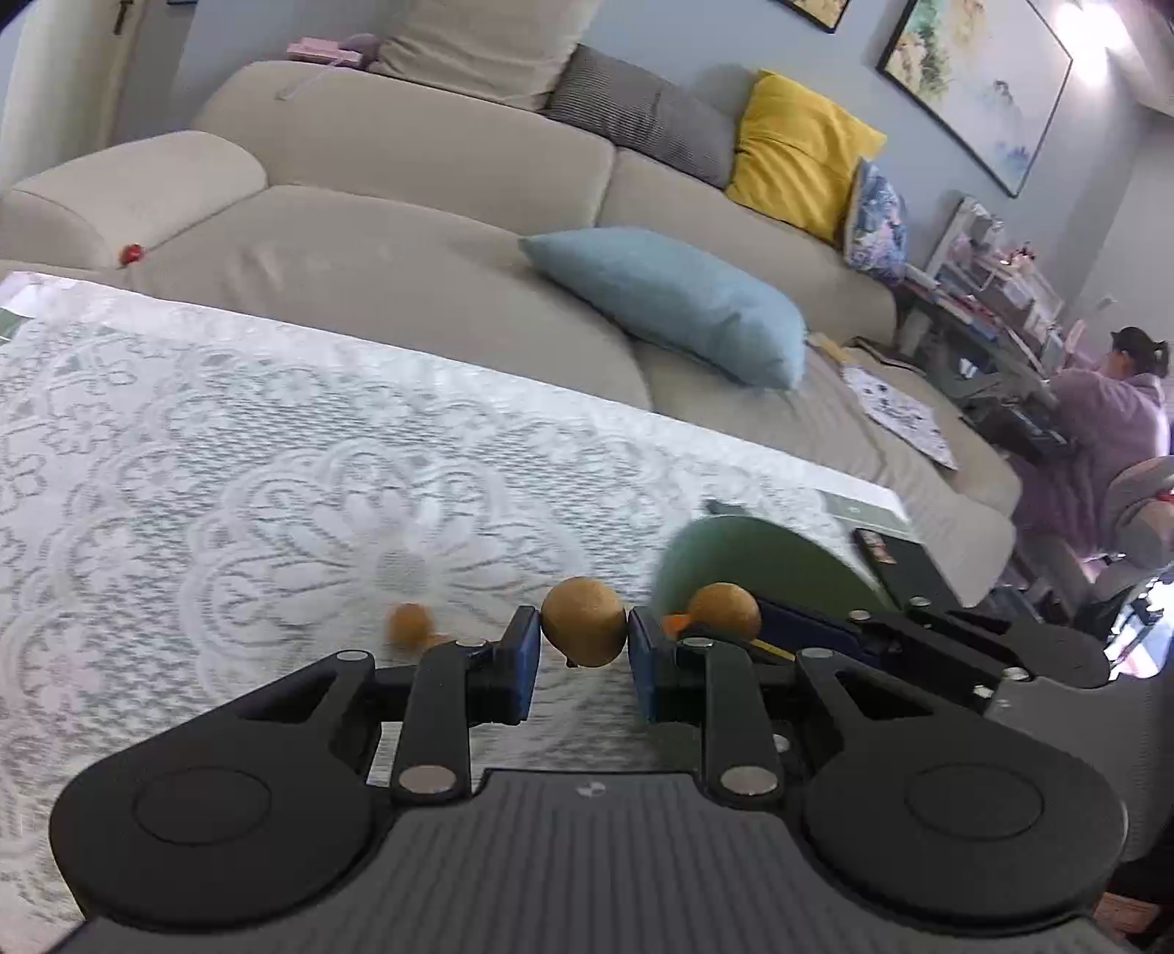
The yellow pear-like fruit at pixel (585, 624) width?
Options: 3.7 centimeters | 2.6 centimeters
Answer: 2.6 centimeters
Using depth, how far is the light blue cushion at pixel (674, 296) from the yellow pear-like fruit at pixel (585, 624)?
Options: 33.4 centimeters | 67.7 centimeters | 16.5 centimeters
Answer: 67.7 centimeters
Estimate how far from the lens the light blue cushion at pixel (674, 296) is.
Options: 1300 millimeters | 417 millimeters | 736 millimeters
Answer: 736 millimeters
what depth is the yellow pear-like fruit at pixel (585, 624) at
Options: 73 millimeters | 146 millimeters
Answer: 146 millimeters
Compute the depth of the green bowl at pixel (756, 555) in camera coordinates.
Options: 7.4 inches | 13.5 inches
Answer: 13.5 inches
